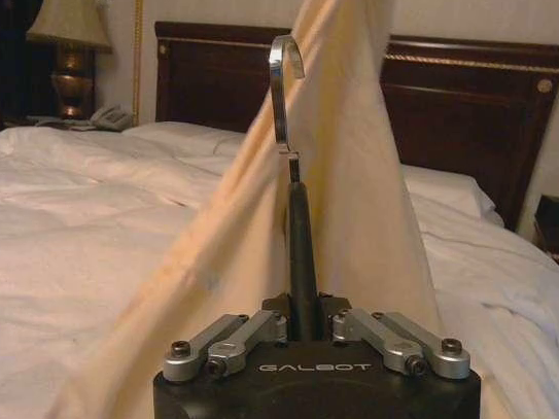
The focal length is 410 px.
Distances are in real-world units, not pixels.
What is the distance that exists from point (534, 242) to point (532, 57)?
697 millimetres

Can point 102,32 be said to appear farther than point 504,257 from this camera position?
Yes

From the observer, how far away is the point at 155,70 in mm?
2378

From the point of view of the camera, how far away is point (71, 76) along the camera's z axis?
2.335 meters

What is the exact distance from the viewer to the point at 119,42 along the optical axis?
246.7cm

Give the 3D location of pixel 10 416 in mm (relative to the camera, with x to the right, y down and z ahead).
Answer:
(-239, 185, 357)

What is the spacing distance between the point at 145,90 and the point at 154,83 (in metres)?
0.085

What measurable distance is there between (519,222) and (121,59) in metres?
2.335

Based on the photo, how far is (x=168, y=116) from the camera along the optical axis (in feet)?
7.619

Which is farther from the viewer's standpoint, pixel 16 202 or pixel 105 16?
pixel 105 16

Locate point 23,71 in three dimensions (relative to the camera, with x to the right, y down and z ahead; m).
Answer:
(-2.016, -1.086, 3.178)

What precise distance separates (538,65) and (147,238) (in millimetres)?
1546

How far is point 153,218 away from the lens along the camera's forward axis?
865 millimetres

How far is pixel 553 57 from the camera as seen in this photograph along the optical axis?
4.864ft

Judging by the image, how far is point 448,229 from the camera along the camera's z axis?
94.1 cm

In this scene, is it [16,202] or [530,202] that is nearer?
[16,202]

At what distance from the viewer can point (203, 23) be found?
2.102 meters
